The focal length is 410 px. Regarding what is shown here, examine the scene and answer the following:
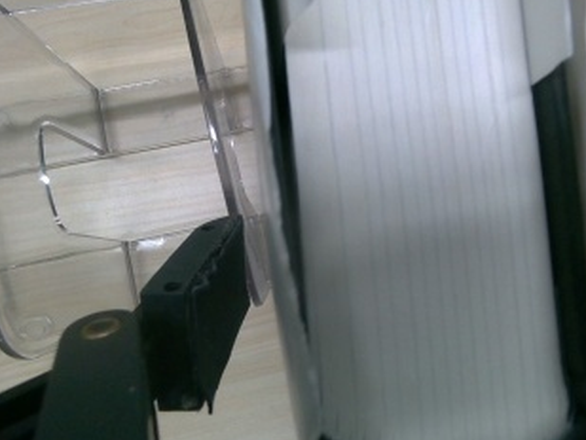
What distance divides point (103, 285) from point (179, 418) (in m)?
0.090

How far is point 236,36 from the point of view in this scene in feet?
0.871

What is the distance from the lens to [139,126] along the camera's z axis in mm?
259

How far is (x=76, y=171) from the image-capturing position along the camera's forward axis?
256 millimetres

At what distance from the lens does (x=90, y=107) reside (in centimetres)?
25.9

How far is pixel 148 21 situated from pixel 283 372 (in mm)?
235

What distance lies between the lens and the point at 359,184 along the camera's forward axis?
0.060 m

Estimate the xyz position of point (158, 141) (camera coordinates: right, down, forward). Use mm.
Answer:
(-82, -48, 259)

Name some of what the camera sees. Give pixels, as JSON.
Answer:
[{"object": "clear divider", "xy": [67, 181]}, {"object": "white block", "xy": [416, 181]}]

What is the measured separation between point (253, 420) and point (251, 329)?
0.055 meters

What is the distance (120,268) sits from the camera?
254 mm

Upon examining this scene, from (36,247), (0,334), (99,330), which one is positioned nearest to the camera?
(99,330)

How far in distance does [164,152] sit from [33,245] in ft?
0.302

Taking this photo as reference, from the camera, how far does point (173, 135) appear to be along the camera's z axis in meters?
0.260

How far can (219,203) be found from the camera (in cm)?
25.9

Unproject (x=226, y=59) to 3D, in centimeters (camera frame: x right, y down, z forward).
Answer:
(-4.2, -10.2, 26.5)

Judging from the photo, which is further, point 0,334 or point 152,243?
point 152,243
